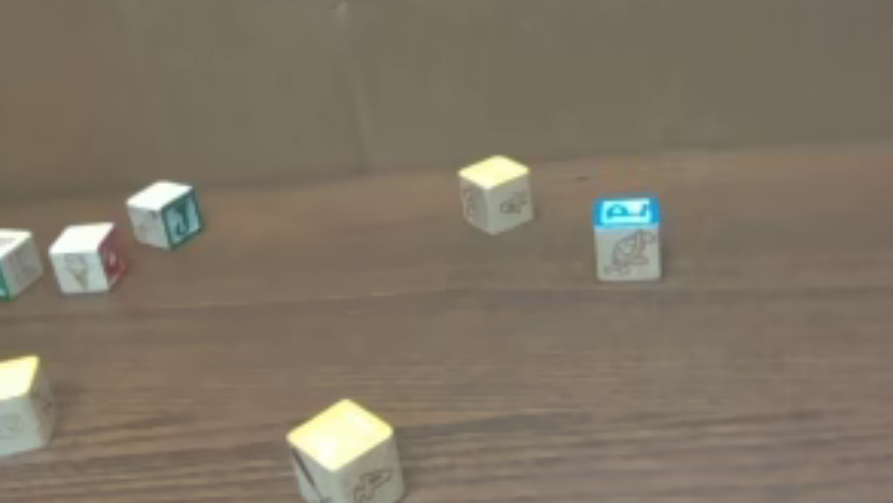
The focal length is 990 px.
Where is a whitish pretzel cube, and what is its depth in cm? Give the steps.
Location: (342, 443)
Edges: (304, 493), (392, 438)
Size in pixels = √((392 − 304)² + (493 − 438)²) = 104 px
Actual size ≈ 3.9 cm
Depth = focal length × actual size / size in pixels = 990 × 3.9 / 104 = 37.1 cm
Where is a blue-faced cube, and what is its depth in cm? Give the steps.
Location: (629, 214)
Edges: (627, 196), (627, 278)
Size in pixels = 278 − 196 = 82 px
Actual size ≈ 4.0 cm
Depth = focal length × actual size / size in pixels = 990 × 4.0 / 82 = 48.3 cm
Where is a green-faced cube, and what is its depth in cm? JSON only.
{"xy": [169, 217], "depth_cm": 59.1}
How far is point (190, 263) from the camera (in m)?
0.577
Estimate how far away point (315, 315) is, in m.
0.500
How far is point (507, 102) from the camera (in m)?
0.606
